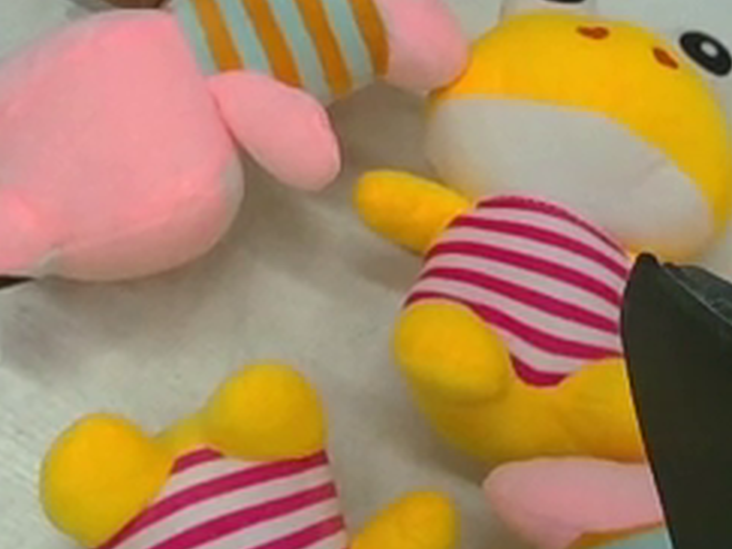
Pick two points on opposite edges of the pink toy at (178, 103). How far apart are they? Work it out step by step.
Actual size: about 8.1 cm
Endpoints: (126, 10), (237, 208)
Apparent size = sqrt((237 - 126)^2 + (208 - 10)^2) = 227 px
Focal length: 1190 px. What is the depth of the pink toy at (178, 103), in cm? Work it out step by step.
Depth = focal length * actual size / apparent size = 1190 * 8.1 / 227 = 42.5 cm
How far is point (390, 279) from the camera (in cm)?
47.9
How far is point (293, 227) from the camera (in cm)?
48.6
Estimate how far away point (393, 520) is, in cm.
38.3
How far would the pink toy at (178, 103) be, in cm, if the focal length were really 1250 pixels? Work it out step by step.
Depth = focal length * actual size / apparent size = 1250 * 8.1 / 227 = 44.6 cm
